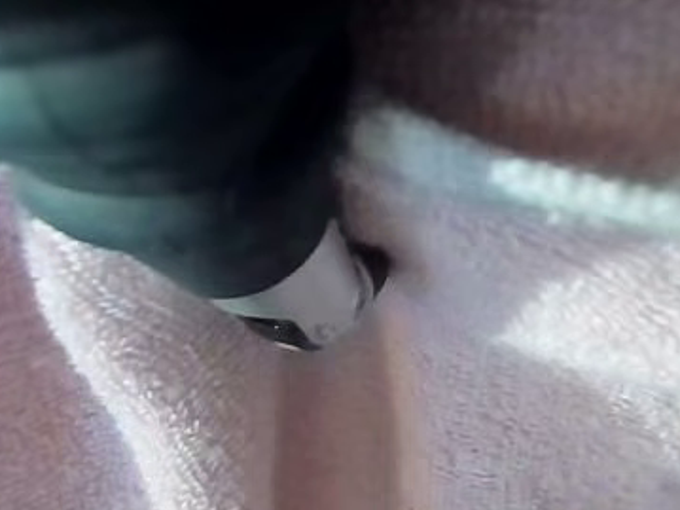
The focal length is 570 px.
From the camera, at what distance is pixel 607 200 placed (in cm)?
10.1

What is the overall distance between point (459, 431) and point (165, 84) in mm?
84

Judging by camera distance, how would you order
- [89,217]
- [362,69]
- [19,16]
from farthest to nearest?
[362,69] > [89,217] > [19,16]

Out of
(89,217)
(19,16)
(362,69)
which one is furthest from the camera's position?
(362,69)

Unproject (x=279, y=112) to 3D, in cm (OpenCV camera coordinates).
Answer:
(-0.7, -1.5, 6.2)

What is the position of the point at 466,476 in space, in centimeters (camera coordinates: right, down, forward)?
(2.5, 4.3, 10.9)

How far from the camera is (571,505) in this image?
108 mm

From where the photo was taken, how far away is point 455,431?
0.108 m

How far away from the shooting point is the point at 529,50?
0.098 m

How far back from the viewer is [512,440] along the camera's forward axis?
0.346 ft

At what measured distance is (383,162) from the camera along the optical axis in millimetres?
103

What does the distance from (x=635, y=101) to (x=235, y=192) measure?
73 millimetres

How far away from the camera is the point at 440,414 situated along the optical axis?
0.107 meters

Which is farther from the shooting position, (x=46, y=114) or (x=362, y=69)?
(x=362, y=69)

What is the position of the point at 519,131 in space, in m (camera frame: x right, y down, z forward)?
(0.032, -0.022, 0.101)

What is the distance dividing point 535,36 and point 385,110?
0.028 m

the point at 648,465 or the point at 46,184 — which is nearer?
the point at 46,184

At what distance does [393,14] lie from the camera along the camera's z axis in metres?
0.100

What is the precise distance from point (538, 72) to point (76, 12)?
79 millimetres

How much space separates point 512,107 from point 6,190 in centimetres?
8.4

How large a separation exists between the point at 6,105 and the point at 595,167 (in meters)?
0.090

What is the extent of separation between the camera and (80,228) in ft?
0.219

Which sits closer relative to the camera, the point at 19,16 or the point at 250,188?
the point at 19,16
